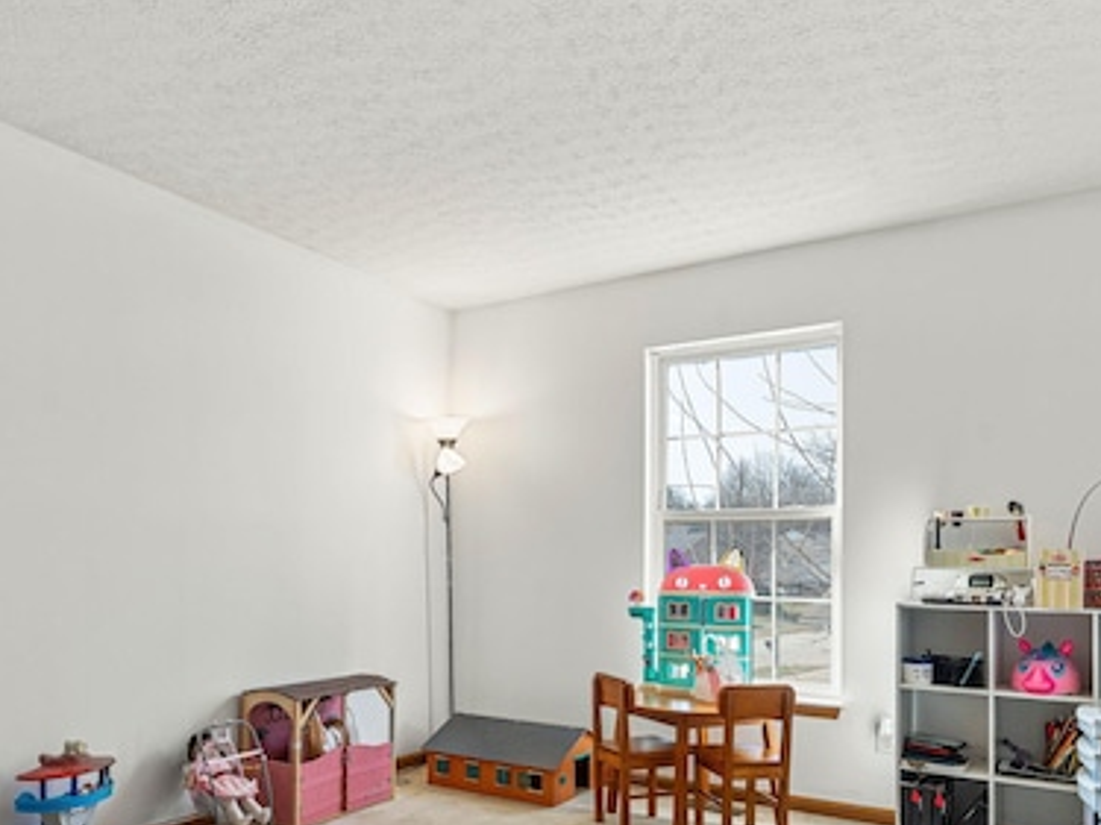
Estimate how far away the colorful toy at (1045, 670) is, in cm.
382.8
